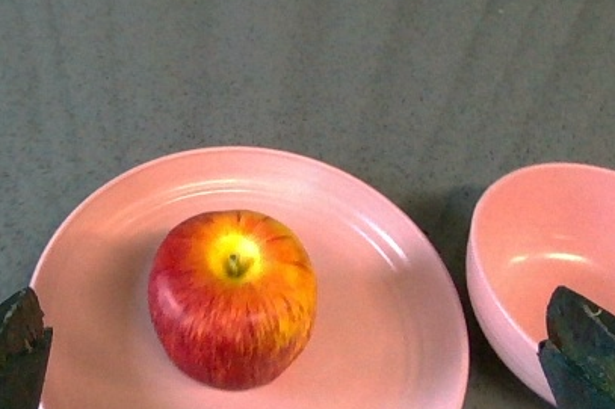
**Question:** Operator check: the bowl located at [594, 230] left or right of TCP? Tell me briefly.
**Answer:** Right, that's it.

**Question:** From the wrist camera view, how far is the apple located at [231, 275] from the fingertips? No need to be exact. Tell me briefly.
**Answer:** My estimate: 129 millimeters.

**Question:** find the forward offset of the bowl located at [594, 230] from the fingertips along the approach axis
No need to be exact. Tell me briefly.
**Answer:** 176 millimeters in the pointing direction.

